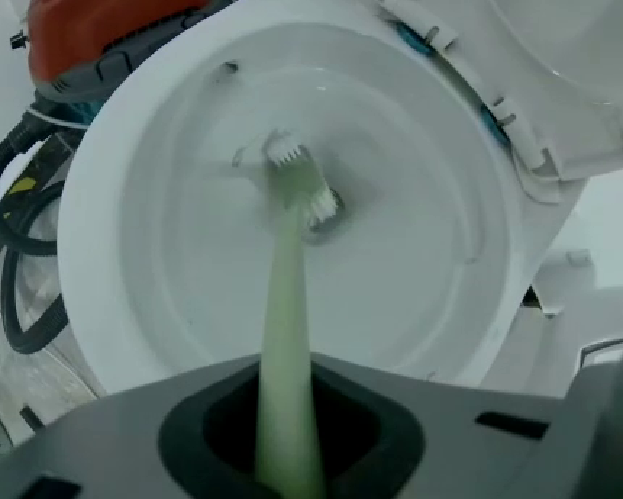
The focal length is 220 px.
From the camera, how far is pixel x=426, y=303?
Approx. 23.2 cm
From the camera, how far is pixel x=394, y=325?
Approx. 22.4 cm
From the camera, how far is pixel x=164, y=219?
Approx. 14.6 cm
From the camera, how far is pixel x=168, y=100?
Approx. 9.6 cm
From the camera, how far is pixel x=94, y=121?
Approx. 7.6 cm
From the camera, how far is pixel x=205, y=100?
Approx. 16.1 cm
